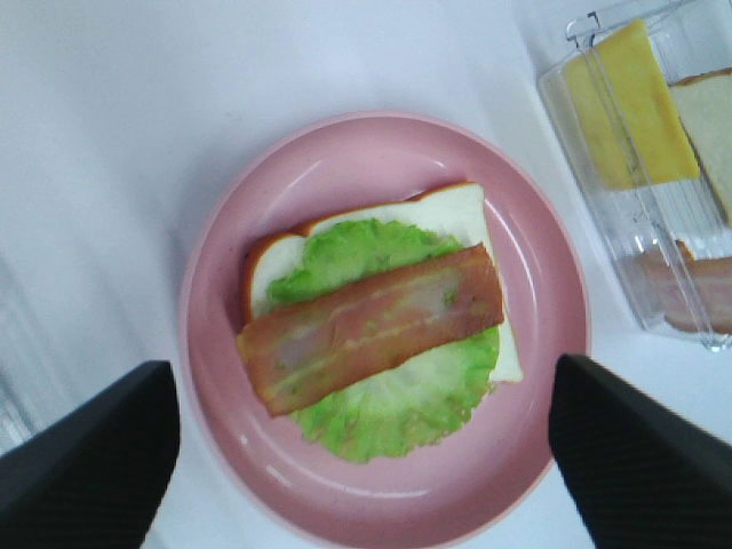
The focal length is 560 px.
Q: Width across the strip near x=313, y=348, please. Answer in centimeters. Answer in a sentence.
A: The strip near x=313, y=348 measures 4.2 centimeters across.
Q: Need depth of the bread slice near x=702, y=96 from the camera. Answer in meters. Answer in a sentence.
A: Seen from the camera, the bread slice near x=702, y=96 lies at a depth of 0.360 meters.
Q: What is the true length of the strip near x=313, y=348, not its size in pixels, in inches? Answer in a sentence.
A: Physically, the strip near x=313, y=348 is about 5.0 inches in length.
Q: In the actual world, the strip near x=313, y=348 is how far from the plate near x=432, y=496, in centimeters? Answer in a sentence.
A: The Euclidean distance from the strip near x=313, y=348 to the plate near x=432, y=496 measures 10.8 centimeters.
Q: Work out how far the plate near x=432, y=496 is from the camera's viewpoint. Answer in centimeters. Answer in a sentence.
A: Relative to the camera, the plate near x=432, y=496 sits at a depth of 28.6 centimeters.
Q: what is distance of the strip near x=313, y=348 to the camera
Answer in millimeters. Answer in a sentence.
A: From the lens, the strip near x=313, y=348 is about 244 millimeters away.
